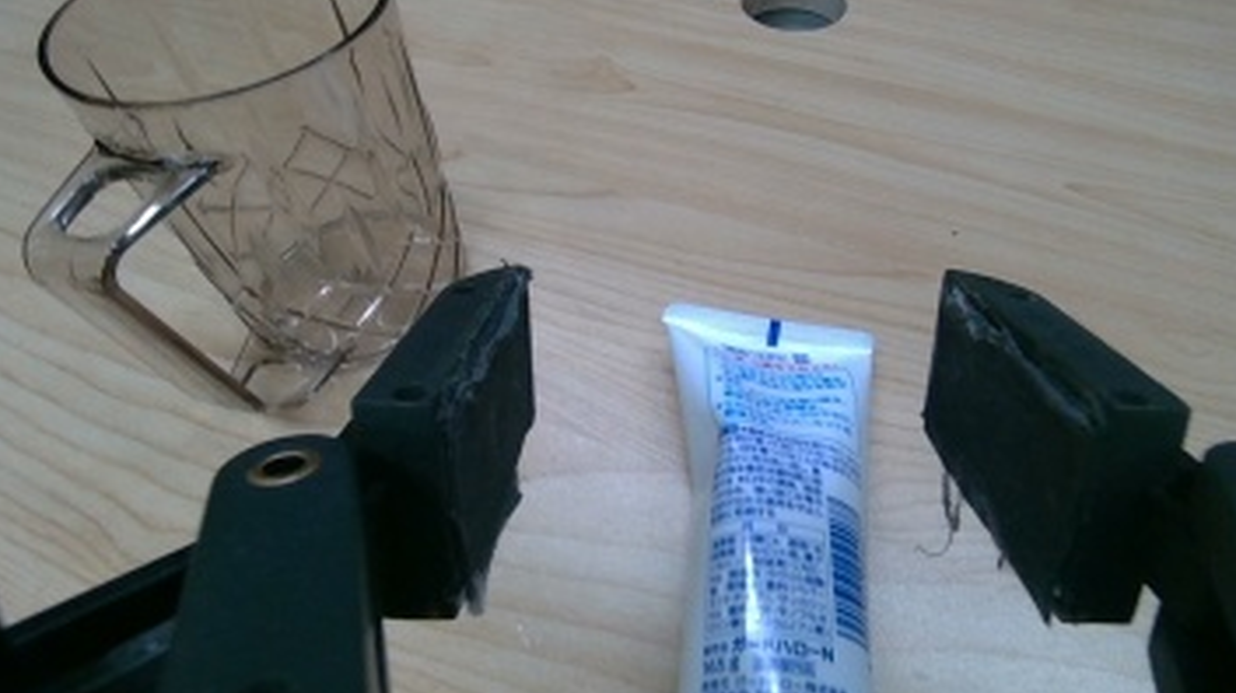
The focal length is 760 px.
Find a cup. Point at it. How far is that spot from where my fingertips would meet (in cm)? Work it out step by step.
Where the fingertips would meet: at (731, 341), depth ≈ 11.2 cm
Cup: at (225, 61), depth ≈ 21.4 cm
Forward = object depth − fingertip depth = 21.4 − 11.2 = 10.2 cm
Right of the fingertips ≈ -13.5 cm
Down from the fingertips ≈ -7.3 cm
Straight-line distance = √(forward² + right² + down²) = √(10.2² + (-13.5)² + (-7.3)²) = 18.4 cm
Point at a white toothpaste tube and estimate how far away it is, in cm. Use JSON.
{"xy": [772, 376], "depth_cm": 20.7}
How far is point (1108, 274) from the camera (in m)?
0.249
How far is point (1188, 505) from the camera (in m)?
0.067
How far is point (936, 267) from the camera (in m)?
0.252
